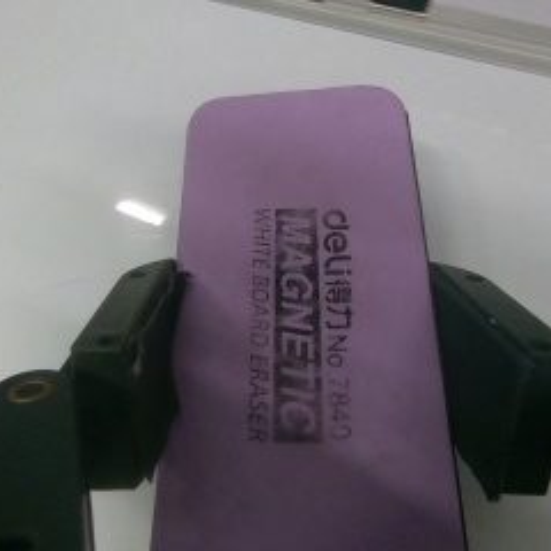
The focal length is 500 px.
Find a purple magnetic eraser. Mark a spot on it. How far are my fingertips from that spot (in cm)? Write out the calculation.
Where the fingertips would meet: at (289, 304), depth: about 11.2 cm
Purple magnetic eraser: at (306, 467), depth: about 7.5 cm
Forward = object depth - fingertip depth = 7.5 - 11.2 = -3.7 cm
Right of the fingertips: about 0.0 cm
Down from the fingertips: about 2.2 cm
Total distance = sqrt(forward^2 + right^2 + down^2) = sqrt((-3.7)^2 + 0.0^2 + 2.2^2) = 4.3 cm
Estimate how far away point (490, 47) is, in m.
0.150
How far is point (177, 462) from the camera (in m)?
0.077
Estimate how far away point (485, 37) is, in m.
0.151
